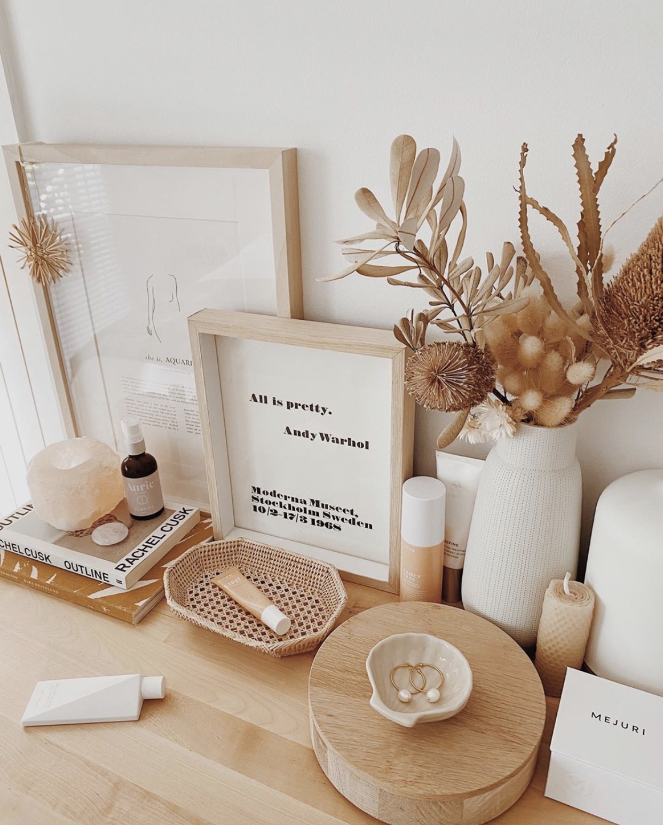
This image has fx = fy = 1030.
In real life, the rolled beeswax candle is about 4.4 inches long.
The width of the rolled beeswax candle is 1.9 inches.
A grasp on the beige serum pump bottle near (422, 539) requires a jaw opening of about 1.7 inches.
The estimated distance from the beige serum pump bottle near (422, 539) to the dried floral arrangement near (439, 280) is 11.1 inches.
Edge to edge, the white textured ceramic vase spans 4.1 inches.
